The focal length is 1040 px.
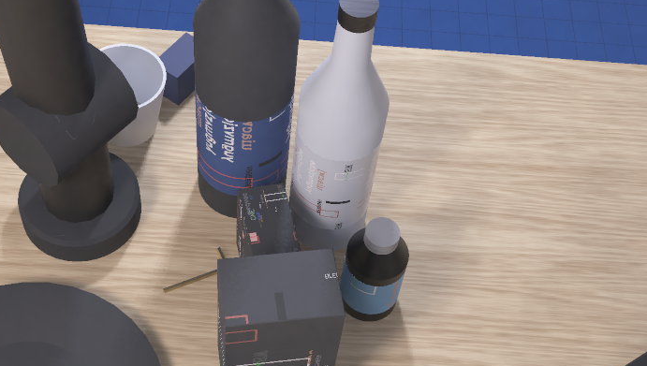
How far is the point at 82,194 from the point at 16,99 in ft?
0.419

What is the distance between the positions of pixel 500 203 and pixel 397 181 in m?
0.106

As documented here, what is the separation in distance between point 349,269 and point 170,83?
0.976ft

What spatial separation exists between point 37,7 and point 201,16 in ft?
0.469

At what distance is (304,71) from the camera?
3.726ft

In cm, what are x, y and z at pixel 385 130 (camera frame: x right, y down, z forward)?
(6.5, -5.5, 109.9)

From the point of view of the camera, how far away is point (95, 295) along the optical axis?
94.3 cm

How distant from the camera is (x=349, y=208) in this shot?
3.125 ft

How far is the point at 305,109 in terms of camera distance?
2.834ft

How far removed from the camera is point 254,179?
96.9 centimetres

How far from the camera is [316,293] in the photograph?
804 millimetres

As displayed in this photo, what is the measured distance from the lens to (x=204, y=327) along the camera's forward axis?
37.53 inches

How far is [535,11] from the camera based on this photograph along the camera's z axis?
218.5cm

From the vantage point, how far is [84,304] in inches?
36.97

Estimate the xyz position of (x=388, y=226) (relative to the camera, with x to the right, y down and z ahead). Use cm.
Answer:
(5.5, 3.8, 89.6)

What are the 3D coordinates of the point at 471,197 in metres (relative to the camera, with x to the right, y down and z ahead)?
(0.149, 0.014, 1.059)

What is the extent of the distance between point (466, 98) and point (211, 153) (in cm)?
32.1
